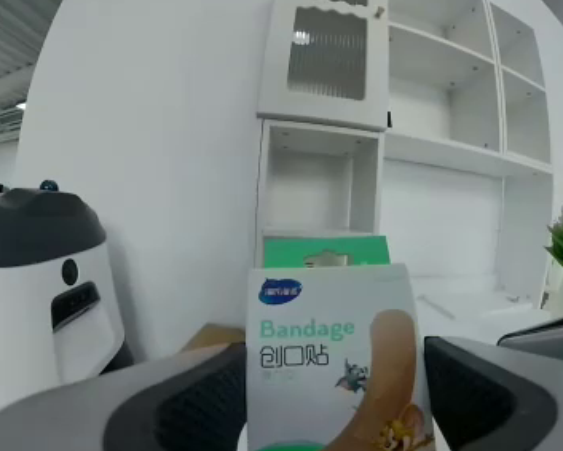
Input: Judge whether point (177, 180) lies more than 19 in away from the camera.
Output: Yep
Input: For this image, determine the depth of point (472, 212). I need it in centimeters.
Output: 76.4 cm
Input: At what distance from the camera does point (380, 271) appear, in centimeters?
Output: 9.0 cm
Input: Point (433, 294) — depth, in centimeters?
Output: 75.7 cm
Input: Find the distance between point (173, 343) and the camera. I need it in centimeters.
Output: 80.2 cm
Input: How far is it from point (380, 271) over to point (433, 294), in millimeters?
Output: 874 mm
